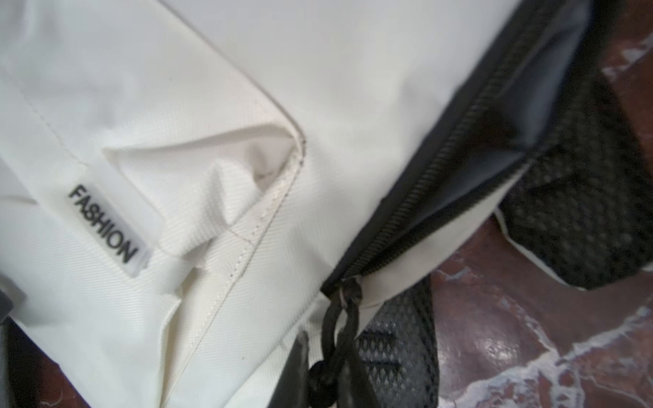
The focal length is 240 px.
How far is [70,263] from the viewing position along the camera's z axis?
0.366 feet

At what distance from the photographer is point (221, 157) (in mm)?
76

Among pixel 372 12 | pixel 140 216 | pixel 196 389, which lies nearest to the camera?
pixel 372 12

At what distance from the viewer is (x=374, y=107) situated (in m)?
0.069

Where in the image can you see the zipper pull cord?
[339,333]

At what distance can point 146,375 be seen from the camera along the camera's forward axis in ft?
0.414

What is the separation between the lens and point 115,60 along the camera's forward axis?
8.8cm

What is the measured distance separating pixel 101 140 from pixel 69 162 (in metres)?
0.023

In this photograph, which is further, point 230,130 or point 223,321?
point 223,321

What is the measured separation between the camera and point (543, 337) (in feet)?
0.420

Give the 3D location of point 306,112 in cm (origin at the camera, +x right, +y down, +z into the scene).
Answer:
(-0.6, -2.6, 7.3)

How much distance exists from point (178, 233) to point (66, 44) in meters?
0.086

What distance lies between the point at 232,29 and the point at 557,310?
18.7 cm

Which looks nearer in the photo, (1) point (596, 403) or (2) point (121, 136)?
(2) point (121, 136)

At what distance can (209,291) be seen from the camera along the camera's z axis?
0.325ft

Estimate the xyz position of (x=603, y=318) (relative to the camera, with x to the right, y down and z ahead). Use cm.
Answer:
(13.5, 5.2, 12.1)

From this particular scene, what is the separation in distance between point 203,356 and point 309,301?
6.0cm

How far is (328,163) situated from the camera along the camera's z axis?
7.5 centimetres
